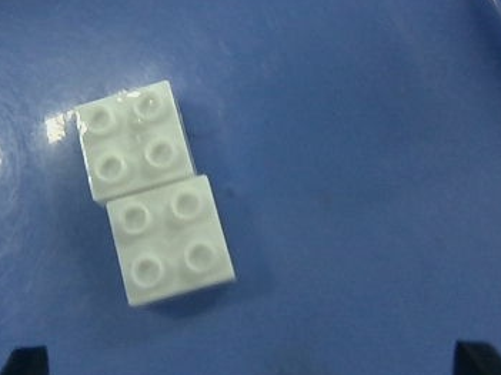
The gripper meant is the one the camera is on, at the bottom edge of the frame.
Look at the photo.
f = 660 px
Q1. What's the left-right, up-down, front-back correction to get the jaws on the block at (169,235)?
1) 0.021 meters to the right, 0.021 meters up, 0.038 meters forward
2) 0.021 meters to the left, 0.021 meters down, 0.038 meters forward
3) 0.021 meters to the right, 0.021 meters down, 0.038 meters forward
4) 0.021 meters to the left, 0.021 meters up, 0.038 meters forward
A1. 4)

